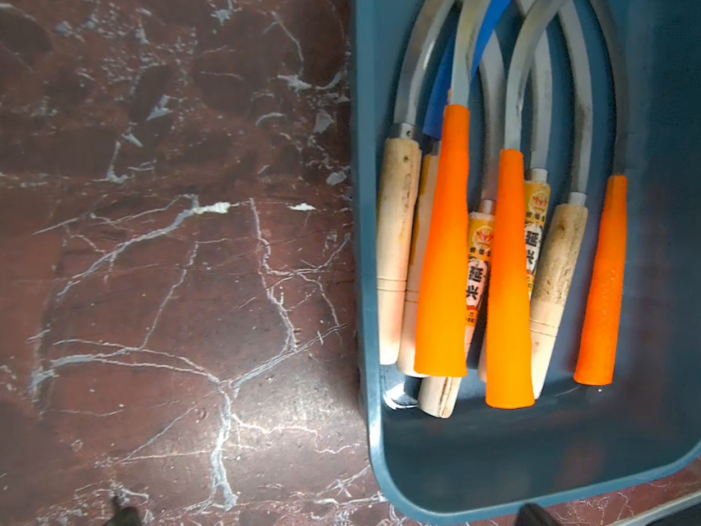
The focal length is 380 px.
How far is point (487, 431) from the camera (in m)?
0.28
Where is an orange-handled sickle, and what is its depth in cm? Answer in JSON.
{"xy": [440, 316], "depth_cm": 20.7}
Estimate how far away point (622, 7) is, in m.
0.26
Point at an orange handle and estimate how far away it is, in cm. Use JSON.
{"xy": [593, 372], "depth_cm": 28.2}
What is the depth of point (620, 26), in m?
0.26
